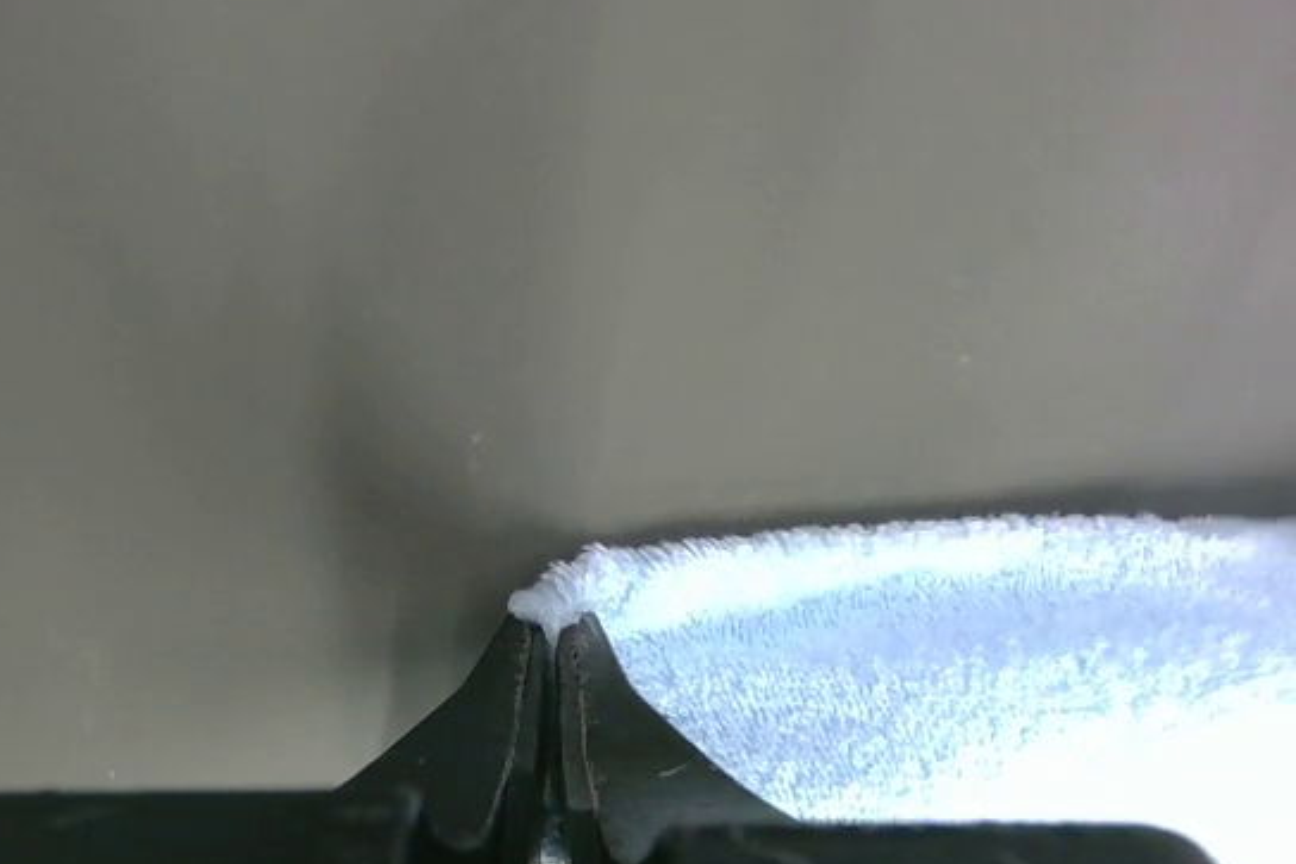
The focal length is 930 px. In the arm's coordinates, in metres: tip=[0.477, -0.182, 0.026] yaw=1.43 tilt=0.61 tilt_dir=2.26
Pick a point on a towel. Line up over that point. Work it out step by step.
Towel: pixel (1092, 670)
Spot straight below the gripper: (537, 619)
Gap right in the image ≈ 0.117 m
Gap up in the image ≈ -0.032 m
Image right, in the arm's axes = (cos(yaw), sin(yaw)) = (cos(1.43), sin(1.43)) = (0.140, 0.990)
Image up, in the arm's axes = (-sin(yaw), cos(yaw)) = (-0.990, 0.140)
Move = gap right × image right + gap up × image up = 0.117 × (0.140, 0.990) + (-0.032) × (-0.990, 0.140) = (0.048, 0.111) m
Goal = tip + move = (0.477, -0.182) + (0.048, 0.111) = (0.525, -0.071) m
Length of the move = √(0.048² + 0.111²) = 0.121 m
Lined up before the move (within 0.02 m)? 0.121 ≥ 0.02, so no
